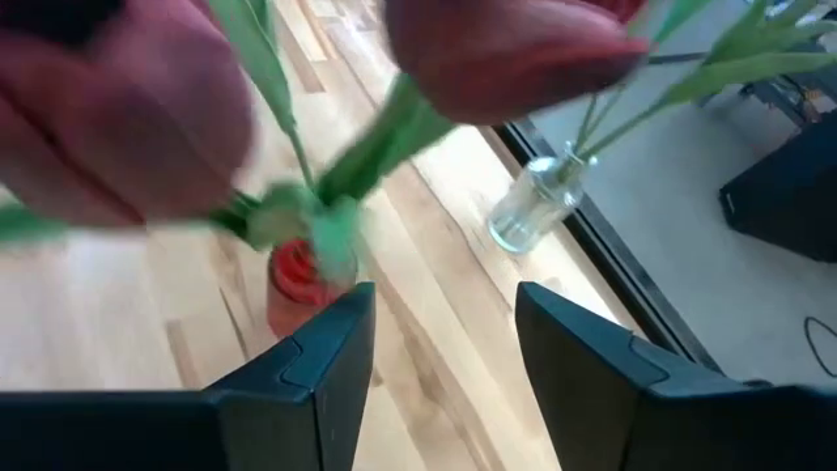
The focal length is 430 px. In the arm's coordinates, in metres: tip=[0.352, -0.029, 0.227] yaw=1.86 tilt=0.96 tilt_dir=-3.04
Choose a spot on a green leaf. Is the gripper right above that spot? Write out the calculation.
Green leaf: pixel (751, 69)
Going straight down, the gripper lands at: (343, 432)
Offset right in the image ≈ 0.206 m
Offset up in the image ≈ 0.181 m
Image right, in the arm's axes = (cos(yaw), sin(yaw)) = (cos(1.86), sin(1.86)) = (-0.285, 0.958)
Image up, in the arm's axes = (-sin(yaw), cos(yaw)) = (-0.958, -0.285)
Move = offset right · image right + offset up · image up = 0.206 · (-0.285, 0.958) + 0.181 · (-0.958, -0.285) = (-0.232, 0.146) m
Target = tip + move = (0.352, -0.029) + (-0.232, 0.146) = (0.120, 0.117) m
Length of the move = √((-0.232)² + 0.146²) = 0.274 m
Lined up (within 0.02 m)? 0.274 ≥ 0.02, so no
